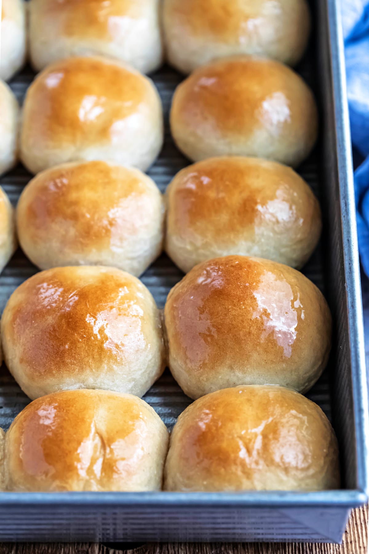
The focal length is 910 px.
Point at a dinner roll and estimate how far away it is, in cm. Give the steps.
Pixel: (253, 443)
Edge pixels: (170, 445), (335, 441)
Size in pixels = √((335 − 170)² + (445 − 441)²) = 165 px
True size ≈ 6.8 cm
Distance = focal length × true size ÷ size in pixels = 910 × 6.8 ÷ 165 = 37.5 cm
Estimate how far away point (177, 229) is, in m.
0.455
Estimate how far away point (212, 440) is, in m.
0.373
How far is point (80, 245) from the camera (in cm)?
44.5
